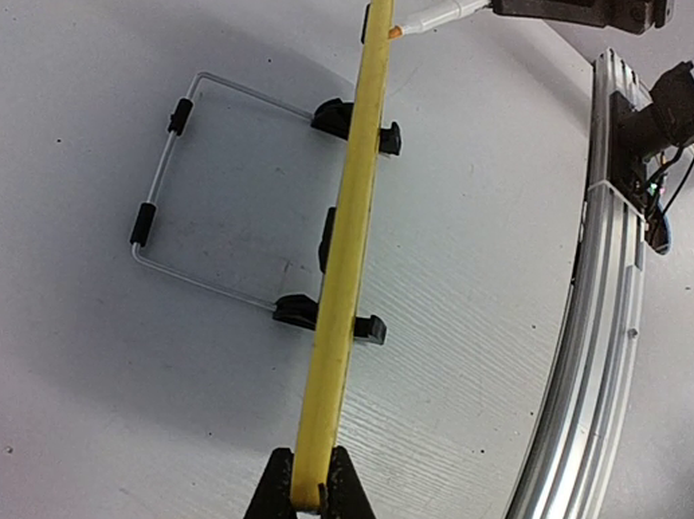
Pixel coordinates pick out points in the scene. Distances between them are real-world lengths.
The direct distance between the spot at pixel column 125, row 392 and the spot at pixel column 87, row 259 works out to 3 inches.
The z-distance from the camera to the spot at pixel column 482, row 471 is 13 inches.
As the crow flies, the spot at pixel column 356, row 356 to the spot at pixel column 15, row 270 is 9 inches.
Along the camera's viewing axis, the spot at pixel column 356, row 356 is 12 inches out.
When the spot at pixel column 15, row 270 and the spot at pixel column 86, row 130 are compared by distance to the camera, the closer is the spot at pixel column 15, row 270.
